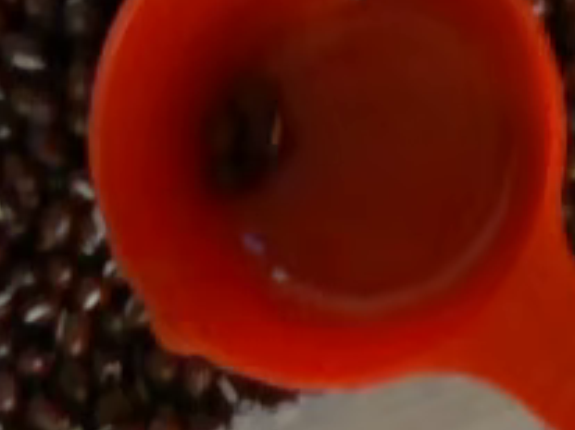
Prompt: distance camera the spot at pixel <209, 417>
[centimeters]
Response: approximately 13.9 cm

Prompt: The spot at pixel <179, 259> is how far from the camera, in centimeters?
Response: approximately 12.2 cm

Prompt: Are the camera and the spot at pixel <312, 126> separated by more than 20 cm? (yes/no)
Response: no

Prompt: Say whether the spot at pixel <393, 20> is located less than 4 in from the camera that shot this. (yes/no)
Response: no

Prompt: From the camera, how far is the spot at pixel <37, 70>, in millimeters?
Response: approximately 136 mm

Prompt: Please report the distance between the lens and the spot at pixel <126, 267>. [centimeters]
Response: approximately 11.6 cm

